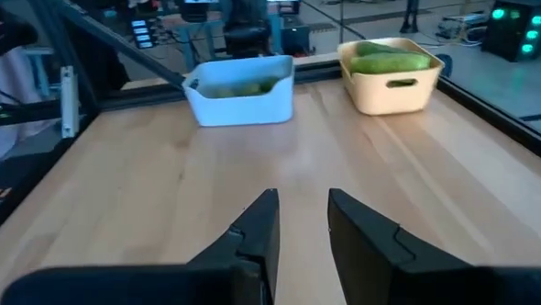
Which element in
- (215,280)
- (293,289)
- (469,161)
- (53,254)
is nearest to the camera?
(215,280)

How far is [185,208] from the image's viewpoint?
372mm

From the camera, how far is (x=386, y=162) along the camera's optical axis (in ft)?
1.325

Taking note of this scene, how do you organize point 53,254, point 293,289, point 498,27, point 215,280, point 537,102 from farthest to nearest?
point 498,27
point 537,102
point 53,254
point 293,289
point 215,280

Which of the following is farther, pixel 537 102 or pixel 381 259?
pixel 537 102

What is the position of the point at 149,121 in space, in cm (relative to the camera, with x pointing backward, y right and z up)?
(-60.9, -24.7, 6.3)

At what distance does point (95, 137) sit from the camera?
22.71 inches

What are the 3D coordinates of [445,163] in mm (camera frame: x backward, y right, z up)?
(-387, 231, -14)

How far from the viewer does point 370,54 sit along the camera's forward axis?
52.1 centimetres

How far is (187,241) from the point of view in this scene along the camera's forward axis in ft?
1.072

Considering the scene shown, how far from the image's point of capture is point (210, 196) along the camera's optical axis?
1.272 feet

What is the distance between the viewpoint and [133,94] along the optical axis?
699mm

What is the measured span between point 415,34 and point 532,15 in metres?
1.209

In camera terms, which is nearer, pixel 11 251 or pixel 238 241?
pixel 238 241

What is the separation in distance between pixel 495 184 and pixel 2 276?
56.1cm

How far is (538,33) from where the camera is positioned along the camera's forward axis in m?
2.739

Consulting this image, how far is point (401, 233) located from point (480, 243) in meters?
0.279

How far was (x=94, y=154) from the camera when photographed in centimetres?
51.8

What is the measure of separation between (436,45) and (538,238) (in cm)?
395.5

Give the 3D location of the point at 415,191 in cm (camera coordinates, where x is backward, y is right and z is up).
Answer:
(-34.9, 17.3, -4.6)

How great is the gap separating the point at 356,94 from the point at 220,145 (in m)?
0.251

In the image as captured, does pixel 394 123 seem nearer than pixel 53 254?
No

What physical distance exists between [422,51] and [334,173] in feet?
1.025
